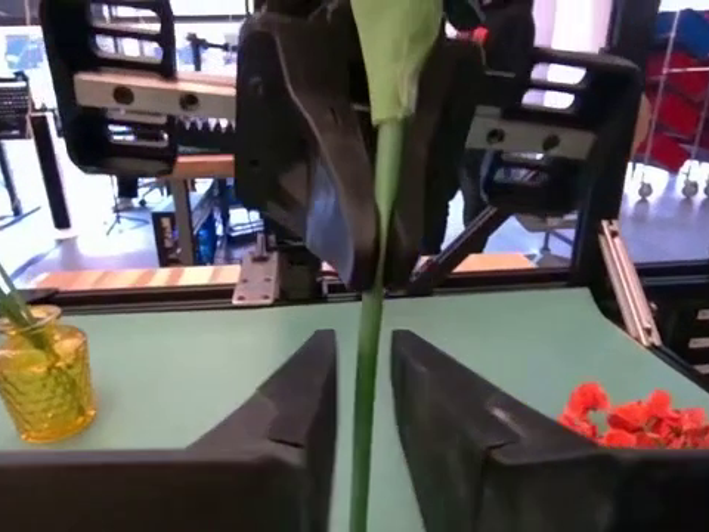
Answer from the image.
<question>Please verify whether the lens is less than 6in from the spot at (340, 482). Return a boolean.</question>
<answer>false</answer>
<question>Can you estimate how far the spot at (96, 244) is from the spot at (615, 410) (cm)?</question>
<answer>about 350cm</answer>
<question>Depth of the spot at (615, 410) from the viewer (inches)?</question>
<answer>about 16in</answer>
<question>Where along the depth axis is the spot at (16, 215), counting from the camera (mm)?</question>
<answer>about 3805mm</answer>
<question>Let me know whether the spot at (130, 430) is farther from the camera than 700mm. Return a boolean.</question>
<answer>false</answer>
